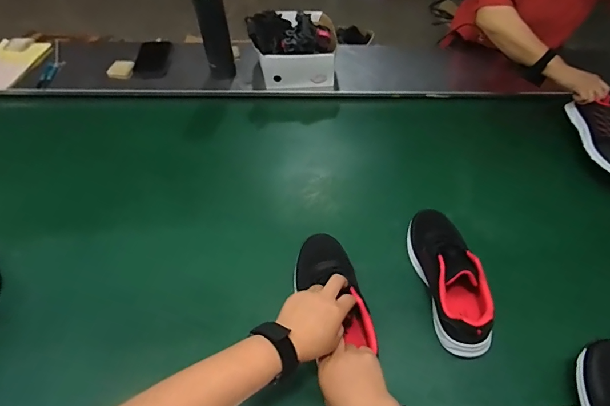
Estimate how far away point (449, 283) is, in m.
0.623
